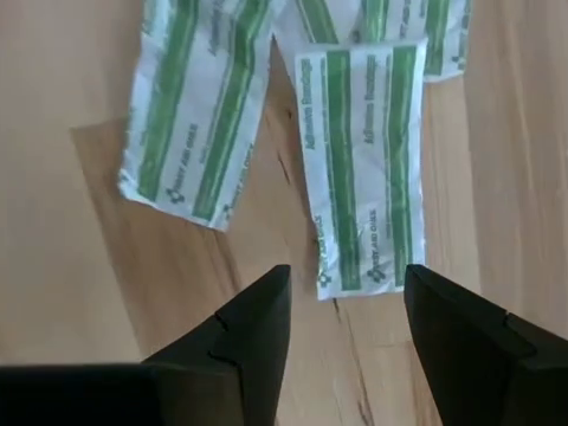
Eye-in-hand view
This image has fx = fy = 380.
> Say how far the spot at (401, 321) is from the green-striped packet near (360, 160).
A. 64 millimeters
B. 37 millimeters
A.
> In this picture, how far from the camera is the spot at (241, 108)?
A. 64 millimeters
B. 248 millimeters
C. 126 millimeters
C.
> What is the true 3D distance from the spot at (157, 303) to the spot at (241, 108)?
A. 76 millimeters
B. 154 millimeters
A.
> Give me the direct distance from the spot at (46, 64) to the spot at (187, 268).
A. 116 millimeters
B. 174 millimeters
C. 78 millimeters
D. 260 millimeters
C.
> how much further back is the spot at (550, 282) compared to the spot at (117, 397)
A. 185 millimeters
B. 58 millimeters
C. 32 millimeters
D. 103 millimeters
D.
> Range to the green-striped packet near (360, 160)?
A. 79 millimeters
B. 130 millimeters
B.
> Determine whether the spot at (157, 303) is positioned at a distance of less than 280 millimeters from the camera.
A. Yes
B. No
A.
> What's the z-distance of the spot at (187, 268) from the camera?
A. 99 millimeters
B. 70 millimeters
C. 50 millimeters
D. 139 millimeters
D.
